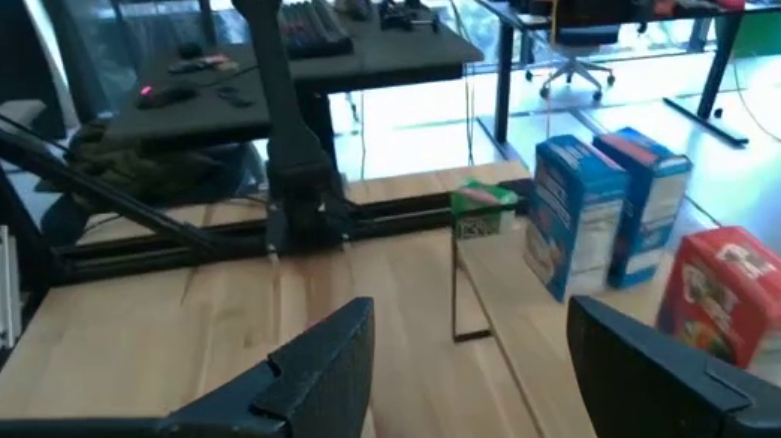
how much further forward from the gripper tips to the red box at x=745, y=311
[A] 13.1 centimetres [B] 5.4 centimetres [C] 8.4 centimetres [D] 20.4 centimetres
[A] 13.1 centimetres
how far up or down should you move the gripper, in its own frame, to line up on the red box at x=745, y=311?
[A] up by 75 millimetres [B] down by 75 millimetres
[B] down by 75 millimetres
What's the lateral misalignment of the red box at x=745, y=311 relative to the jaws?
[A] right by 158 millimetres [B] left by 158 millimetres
[A] right by 158 millimetres
